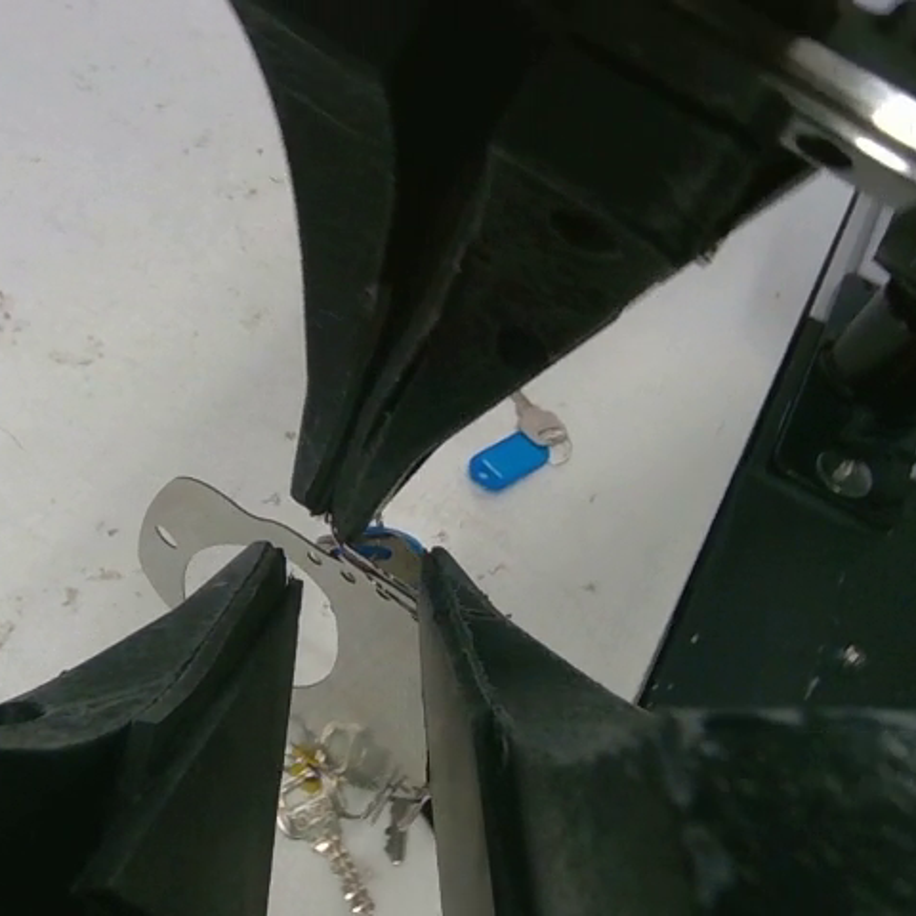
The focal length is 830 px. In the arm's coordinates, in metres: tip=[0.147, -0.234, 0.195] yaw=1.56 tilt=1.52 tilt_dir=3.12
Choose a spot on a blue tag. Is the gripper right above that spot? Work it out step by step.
Blue tag: at (516, 457)
Where the gripper would land: (350, 561)
Gap right in the picture ≈ 0.108 m
Gap up in the picture ≈ 0.172 m
Picture right, in the arm's axes = (cos(yaw), sin(yaw)) = (cos(1.56), sin(1.56)) = (0.011, 1.000)
Picture up, in the arm's axes = (-sin(yaw), cos(yaw)) = (-1.000, 0.011)
Move = gap right · picture right + gap up · picture up = 0.108 · (0.011, 1.000) + 0.172 · (-1.000, 0.011) = (-0.171, 0.110) m
New position = tip + move = (0.147, -0.234) + (-0.171, 0.110) = (-0.024, -0.124) m
Length of the move = √((-0.171)² + 0.110²) = 0.203 m
Lined up (within 0.02 m)? 0.203 ≥ 0.02, so no
